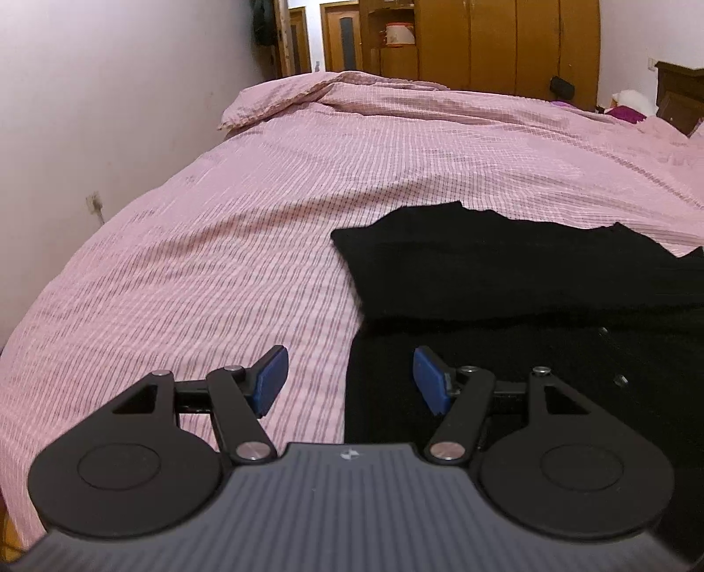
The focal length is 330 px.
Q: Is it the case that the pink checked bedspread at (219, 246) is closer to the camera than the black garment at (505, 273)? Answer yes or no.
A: No
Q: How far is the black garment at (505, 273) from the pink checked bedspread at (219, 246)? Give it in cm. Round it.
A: About 32 centimeters
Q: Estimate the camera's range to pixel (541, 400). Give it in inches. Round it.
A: About 3 inches
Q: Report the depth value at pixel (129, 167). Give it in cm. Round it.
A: About 140 centimeters
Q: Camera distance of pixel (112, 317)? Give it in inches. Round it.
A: About 11 inches
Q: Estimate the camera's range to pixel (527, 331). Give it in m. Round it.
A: About 0.24 meters
